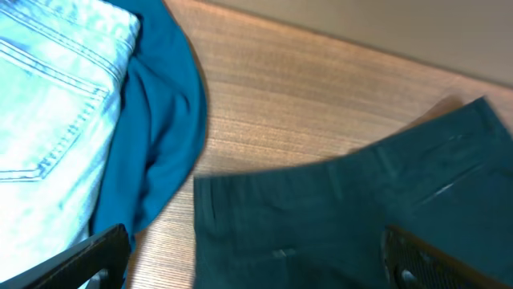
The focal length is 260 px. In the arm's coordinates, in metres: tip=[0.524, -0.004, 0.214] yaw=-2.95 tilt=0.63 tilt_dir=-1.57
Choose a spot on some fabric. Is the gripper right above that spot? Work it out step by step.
Fabric: at (291, 221)
Where the gripper would land: (229, 202)
Offset right in the picture ≈ 0.077 m
Offset up in the picture ≈ -0.023 m
Picture right, in the arm's axes = (cos(yaw), sin(yaw)) = (cos(-2.95), sin(-2.95)) = (-0.982, -0.190)
Picture up, in the arm's axes = (-sin(yaw), cos(yaw)) = (0.190, -0.982)
Move = offset right * picture right + offset up * picture up = 0.077 * (-0.982, -0.190) + (-0.023) * (0.190, -0.982) = (-0.080, 0.008) m
Target = tip + move = (0.524, -0.004) + (-0.080, 0.008) = (0.444, 0.004) m
Distance to move = sqrt((-0.080)^2 + 0.008^2) = 0.080 m
Lined up (within 0.02 m)? 0.080 >= 0.02, so no
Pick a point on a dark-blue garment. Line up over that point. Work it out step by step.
Dark-blue garment: at (159, 133)
Where the gripper would land: (229, 202)
Offset right in the picture ≈ -0.081 m
Offset up in the picture ≈ 0.077 m
Picture right, in the arm's axes = (cos(yaw), sin(yaw)) = (cos(-2.95), sin(-2.95)) = (-0.982, -0.190)
Picture up, in the arm's axes = (-sin(yaw), cos(yaw)) = (0.190, -0.982)
Move = offset right * picture right + offset up * picture up = -0.081 * (-0.982, -0.190) + 0.077 * (0.190, -0.982) = (0.094, -0.060) m
Target = tip + move = (0.524, -0.004) + (0.094, -0.060) = (0.618, -0.064) m
Distance to move = sqrt(0.094^2 + (-0.060)^2) = 0.112 m
Already lined up (within 0.02 m)? 0.112 >= 0.02, so no
